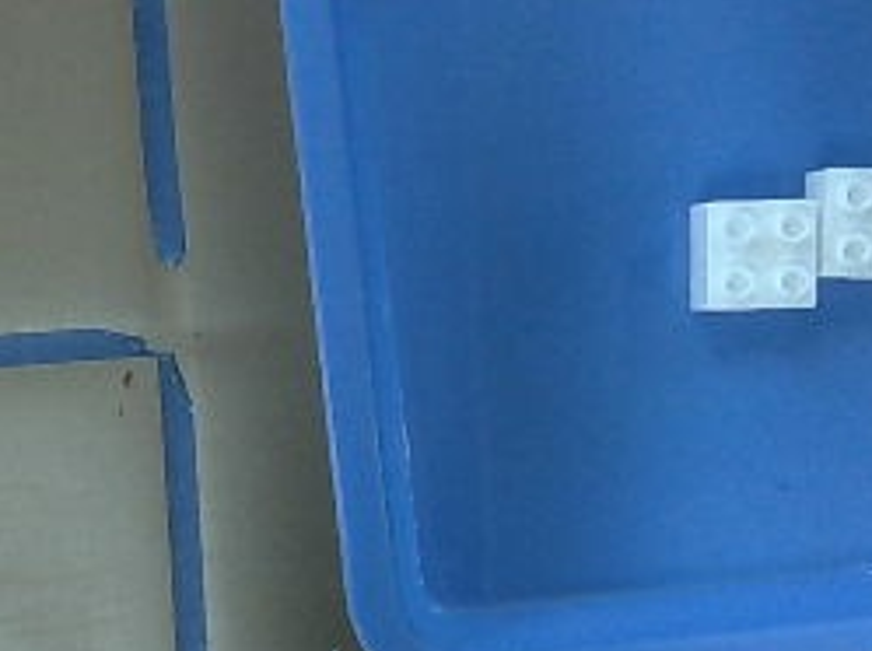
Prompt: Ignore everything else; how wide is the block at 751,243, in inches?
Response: 1.4 in

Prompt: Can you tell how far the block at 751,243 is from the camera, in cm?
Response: 47.7 cm

